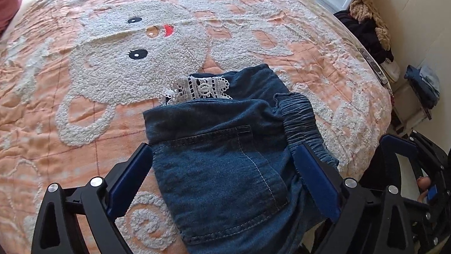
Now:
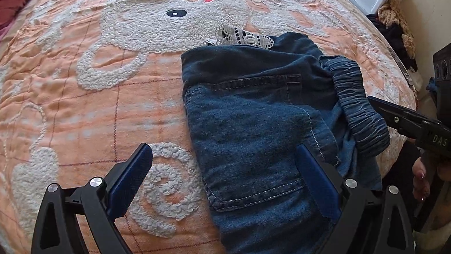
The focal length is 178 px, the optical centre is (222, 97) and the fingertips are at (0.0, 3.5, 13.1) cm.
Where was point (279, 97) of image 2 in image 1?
[230, 147]
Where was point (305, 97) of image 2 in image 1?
[257, 143]
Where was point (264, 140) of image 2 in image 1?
[214, 192]
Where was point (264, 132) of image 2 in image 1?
[214, 186]
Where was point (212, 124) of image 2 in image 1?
[173, 181]
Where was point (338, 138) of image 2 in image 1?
[287, 180]
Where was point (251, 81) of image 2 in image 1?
[204, 136]
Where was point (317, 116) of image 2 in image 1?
[264, 164]
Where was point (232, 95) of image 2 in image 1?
[189, 151]
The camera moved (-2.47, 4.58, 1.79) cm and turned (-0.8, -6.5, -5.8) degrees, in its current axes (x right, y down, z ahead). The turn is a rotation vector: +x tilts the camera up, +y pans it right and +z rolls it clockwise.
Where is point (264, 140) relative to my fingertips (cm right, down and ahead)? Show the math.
Same point in image 1: (214, 192)
Lens distortion: too large to triangulate
Depth by eye: about 11.1 cm
Right of the camera = (x - centre x) * depth / focal length = (264 - 222) * 11.1 / 178 = 2.6 cm
Down from the camera = (y - centre y) * depth / focal length = (140 - 97) * 11.1 / 178 = 2.7 cm
From the fingertips = (right, down, depth) - fingertips = (2.6, 2.7, 11.1) - (0.0, 3.5, 13.1) = (2.6, -0.8, -2.0) cm
Between the fingers? maybe
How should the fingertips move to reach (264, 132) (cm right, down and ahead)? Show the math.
Same point in image 1: (214, 186)
Lens distortion: too large to triangulate
Depth by eye: about 11.4 cm
Right of the camera = (x - centre x) * depth / focal length = (264 - 222) * 11.4 / 178 = 2.7 cm
Down from the camera = (y - centre y) * depth / focal length = (132 - 97) * 11.4 / 178 = 2.2 cm
From the fingertips = (right, down, depth) - fingertips = (2.7, 2.2, 11.4) - (0.0, 3.5, 13.1) = (2.7, -1.3, -1.7) cm
Between the fingers? maybe
